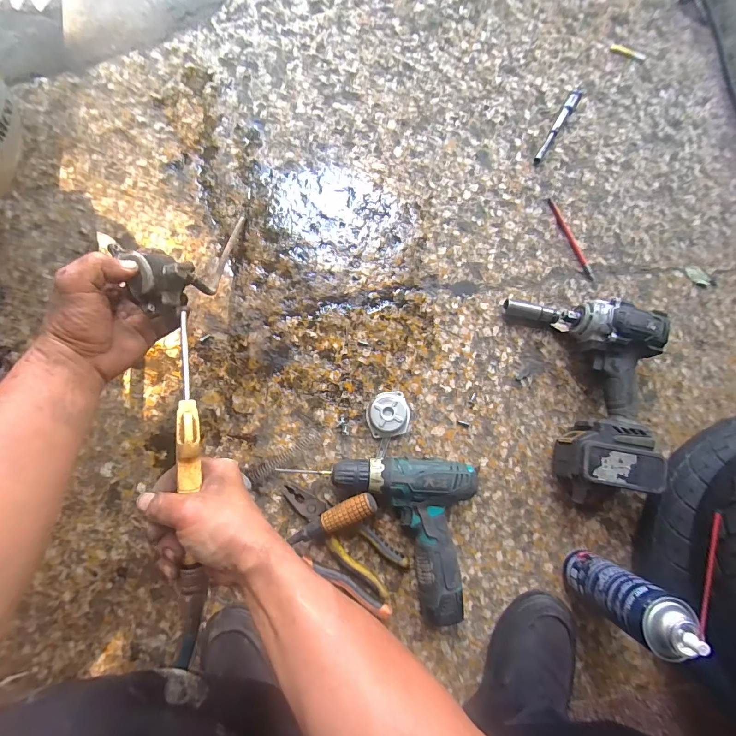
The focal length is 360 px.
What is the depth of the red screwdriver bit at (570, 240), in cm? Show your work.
Edge pixels: (547, 198), (594, 281)
Physical span across the view ≈ 15.1 cm
Apparent span = √((594 − 547)² + (281 − 198)²) = 95 px
Distance from the camera = focal length × physical span ÷ apparent span = 360 × 15.1 ÷ 95 = 57.2 cm
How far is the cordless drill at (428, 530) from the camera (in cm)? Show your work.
Edge pixels: (431, 459), (432, 626)
Physical span across the view ≈ 22.1 cm
Apparent span = √((432 − 431)² + (626 − 459)²) = 167 px
Distance from the camera = focal length × physical span ÷ apparent span = 360 × 22.1 ÷ 167 = 47.6 cm
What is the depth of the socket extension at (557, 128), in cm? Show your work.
Edge pixels: (580, 89), (533, 162)
Physical span across the view ≈ 14.1 cm
Apparent span = √((580 − 533)² + (162 − 89)²) = 87 px
Distance from the camera = focal length × physical span ÷ apparent span = 360 × 14.1 ÷ 87 = 58.3 cm
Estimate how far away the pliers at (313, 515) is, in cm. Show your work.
Edge pixels: (285, 483), (389, 604)
Physical span across the view ≈ 21.6 cm
Apparent span = √((389 − 285)² + (604 − 483)²) = 160 px
Distance from the camera = focal length × physical span ÷ apparent span = 360 × 21.6 ÷ 160 = 48.6 cm
